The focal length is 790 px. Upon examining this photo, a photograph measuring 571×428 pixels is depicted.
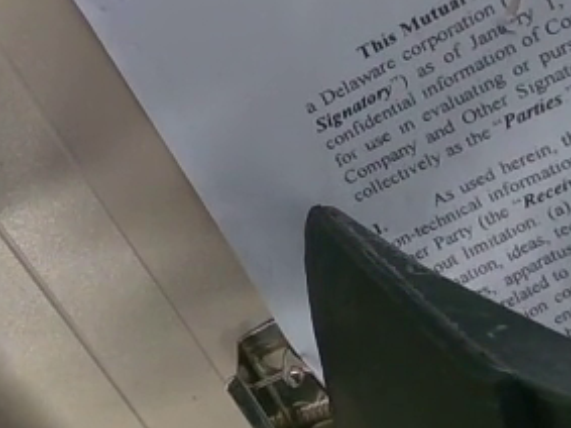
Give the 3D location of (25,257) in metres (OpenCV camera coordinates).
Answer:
(-0.051, 0.009, 0.150)

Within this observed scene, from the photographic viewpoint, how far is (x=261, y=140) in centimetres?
14.5

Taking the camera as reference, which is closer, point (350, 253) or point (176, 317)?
point (350, 253)

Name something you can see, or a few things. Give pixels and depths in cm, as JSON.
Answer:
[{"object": "metal clip", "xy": [287, 402], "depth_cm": 17.3}, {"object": "bare folder", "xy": [7, 243], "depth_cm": 14.8}]

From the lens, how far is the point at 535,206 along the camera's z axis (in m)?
0.16

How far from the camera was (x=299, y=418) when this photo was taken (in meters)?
0.17

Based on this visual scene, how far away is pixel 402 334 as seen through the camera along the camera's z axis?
0.10m

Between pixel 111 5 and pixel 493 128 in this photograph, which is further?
pixel 493 128

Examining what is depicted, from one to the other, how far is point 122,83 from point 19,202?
0.102 ft

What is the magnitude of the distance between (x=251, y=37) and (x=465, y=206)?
54mm

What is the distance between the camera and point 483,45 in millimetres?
143

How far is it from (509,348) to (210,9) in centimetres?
7.4

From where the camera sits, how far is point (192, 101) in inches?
5.51

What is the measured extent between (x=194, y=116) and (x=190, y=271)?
3.3 cm

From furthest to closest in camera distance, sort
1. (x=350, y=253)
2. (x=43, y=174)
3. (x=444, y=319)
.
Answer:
1. (x=43, y=174)
2. (x=350, y=253)
3. (x=444, y=319)

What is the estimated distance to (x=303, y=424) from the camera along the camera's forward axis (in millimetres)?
176

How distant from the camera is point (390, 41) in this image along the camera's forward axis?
0.460ft

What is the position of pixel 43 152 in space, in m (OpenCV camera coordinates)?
(-0.044, -0.011, 0.140)
